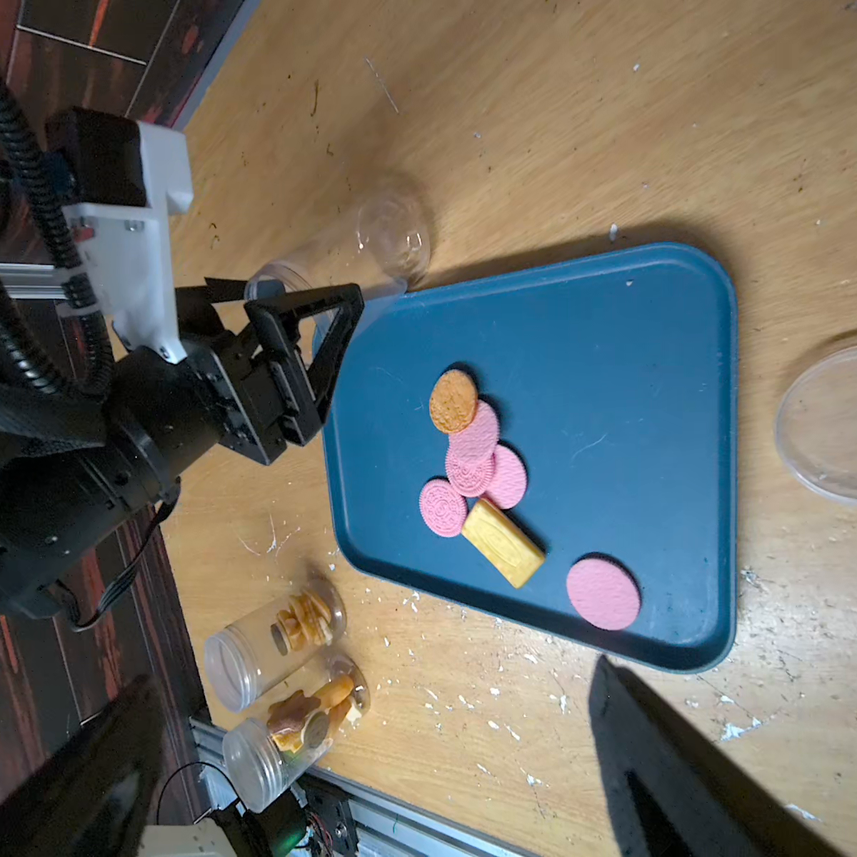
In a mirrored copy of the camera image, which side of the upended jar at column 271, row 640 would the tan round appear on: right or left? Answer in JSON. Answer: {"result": "left"}
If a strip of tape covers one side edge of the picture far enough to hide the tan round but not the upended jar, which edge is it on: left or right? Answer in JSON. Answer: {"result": "right"}
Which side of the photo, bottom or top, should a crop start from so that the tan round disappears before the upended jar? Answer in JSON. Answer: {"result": "top"}
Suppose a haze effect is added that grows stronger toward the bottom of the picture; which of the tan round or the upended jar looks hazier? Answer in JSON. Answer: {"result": "the upended jar"}
